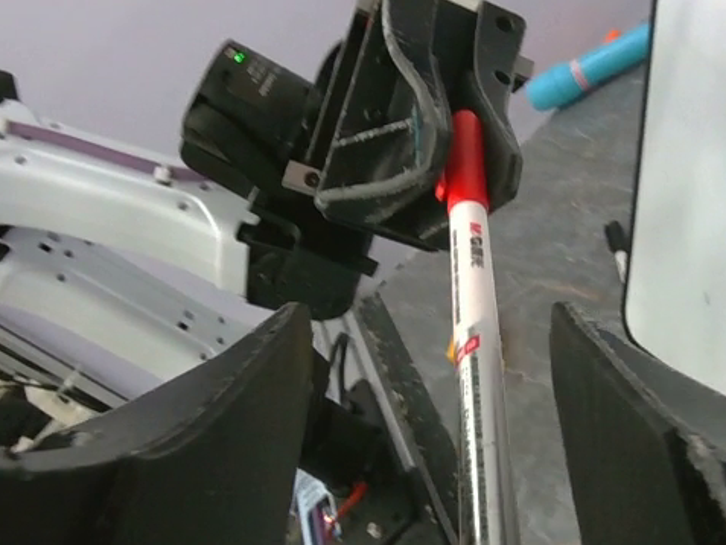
Query: Which of these two is further from the camera: the point at (x=137, y=268), the point at (x=673, y=518)?
Result: point at (x=137, y=268)
Query: Which of these two is further from the camera: the point at (x=662, y=463), the point at (x=501, y=172)?
Result: point at (x=501, y=172)
Query: Along the viewing direction, how far away is the point at (x=148, y=152), in mm? Just the number.
Result: 409
Query: State how much farther from the camera the point at (x=32, y=305) is than the point at (x=267, y=466). Report lengths in mm. Just the number.
Result: 355
Query: How far does the point at (x=148, y=152) sit from the point at (x=501, y=172), in mm? Just the number.
Result: 288
Query: Tell me how far it is between the point at (x=673, y=518) and the point at (x=267, y=466). Report lengths in mm. Just the number.
Result: 66
